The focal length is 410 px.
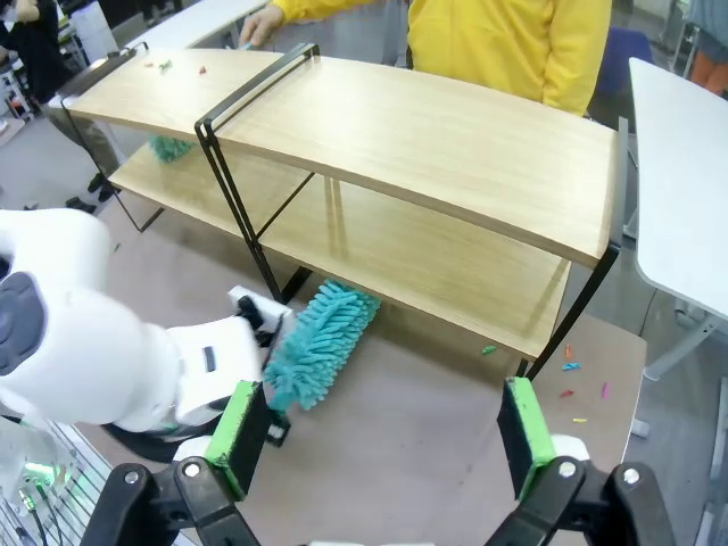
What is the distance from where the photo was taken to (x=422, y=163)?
1.468 feet

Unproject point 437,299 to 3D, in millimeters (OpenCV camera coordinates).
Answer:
(118, 20, 604)

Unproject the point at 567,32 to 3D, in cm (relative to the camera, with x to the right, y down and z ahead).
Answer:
(35.1, -42.4, 54.0)

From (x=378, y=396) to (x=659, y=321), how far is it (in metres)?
1.293

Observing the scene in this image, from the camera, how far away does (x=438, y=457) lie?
23.26 inches

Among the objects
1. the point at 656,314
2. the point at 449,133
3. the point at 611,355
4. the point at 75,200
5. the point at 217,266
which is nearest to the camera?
the point at 449,133

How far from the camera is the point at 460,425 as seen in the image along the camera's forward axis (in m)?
0.617

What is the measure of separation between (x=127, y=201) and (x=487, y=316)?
112.1cm

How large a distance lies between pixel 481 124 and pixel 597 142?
0.507 ft

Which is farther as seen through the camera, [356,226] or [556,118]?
[356,226]

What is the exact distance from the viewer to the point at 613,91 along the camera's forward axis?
5.807ft

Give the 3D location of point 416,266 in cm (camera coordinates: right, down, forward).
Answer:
(9.3, -3.0, 64.6)

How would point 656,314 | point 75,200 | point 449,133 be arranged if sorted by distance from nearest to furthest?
point 449,133, point 656,314, point 75,200

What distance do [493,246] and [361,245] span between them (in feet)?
0.717

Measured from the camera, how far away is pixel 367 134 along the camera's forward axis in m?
0.490

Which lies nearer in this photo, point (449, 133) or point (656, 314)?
point (449, 133)

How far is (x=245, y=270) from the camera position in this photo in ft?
2.855

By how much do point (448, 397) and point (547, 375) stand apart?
0.180 metres

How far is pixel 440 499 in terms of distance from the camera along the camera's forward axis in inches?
21.68

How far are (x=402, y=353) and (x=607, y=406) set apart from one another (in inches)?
14.85

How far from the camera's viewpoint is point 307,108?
1.803 ft

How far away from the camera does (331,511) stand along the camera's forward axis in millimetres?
560

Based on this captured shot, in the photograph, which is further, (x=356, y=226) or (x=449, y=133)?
(x=356, y=226)
